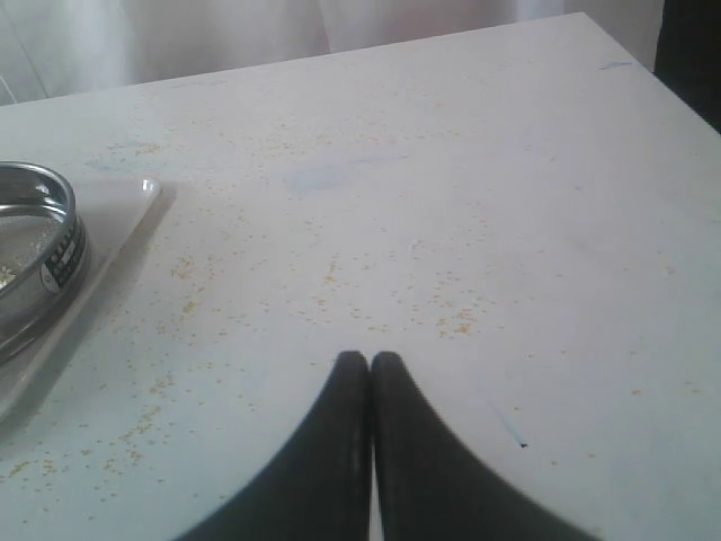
Which side should I shove the sieve from, right or left, so it slides out of the frame across the more distant side edge? Return JSON. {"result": "left"}
Suppose the sieve is slid to the right in the camera's view while the gripper stays still. Relative to the gripper, is the sieve moving away from it or toward it? Return JSON. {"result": "toward it"}
